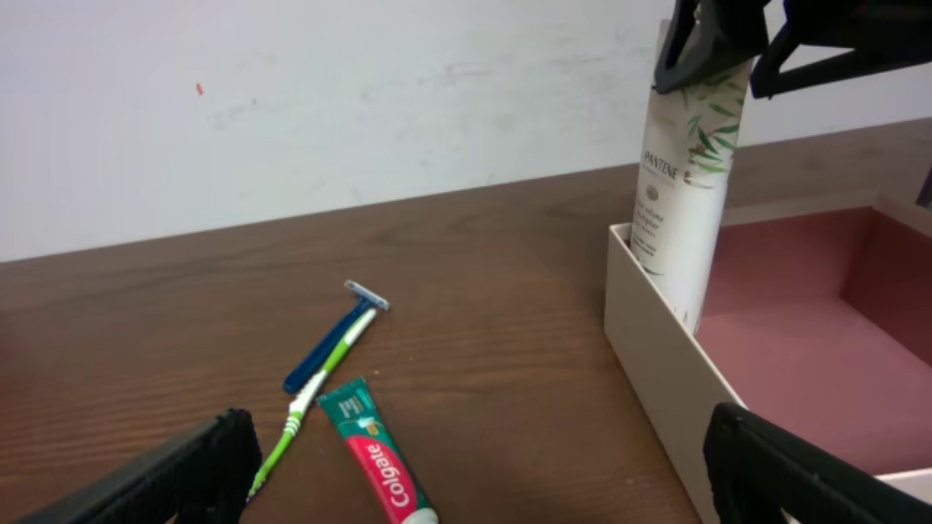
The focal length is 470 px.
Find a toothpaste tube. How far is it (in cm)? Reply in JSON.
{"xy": [347, 405], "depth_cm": 31.4}
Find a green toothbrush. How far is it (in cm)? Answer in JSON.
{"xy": [299, 406], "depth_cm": 31.7}
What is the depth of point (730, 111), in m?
0.219
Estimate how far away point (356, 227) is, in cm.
56.6
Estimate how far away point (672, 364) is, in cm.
24.8
